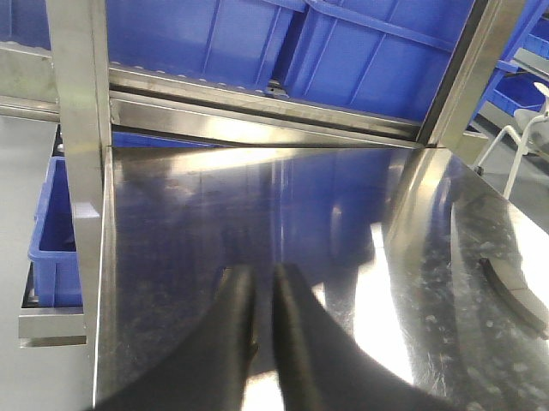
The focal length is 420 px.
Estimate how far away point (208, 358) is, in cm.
7.2
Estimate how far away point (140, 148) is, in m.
0.630
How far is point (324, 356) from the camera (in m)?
0.073
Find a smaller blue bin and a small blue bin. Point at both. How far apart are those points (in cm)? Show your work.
Smaller blue bin: pixel (52, 252), depth ≈ 80.8 cm
Small blue bin: pixel (212, 40), depth ≈ 71.1 cm
Gap across the image ≈ 48.4 cm
Depth gap = 80.8 − 71.1 = 9.7 cm
Straight-line distance = √(gap across the image² + depth gap²) = √(48.4² + 9.7²) = 49.4 cm
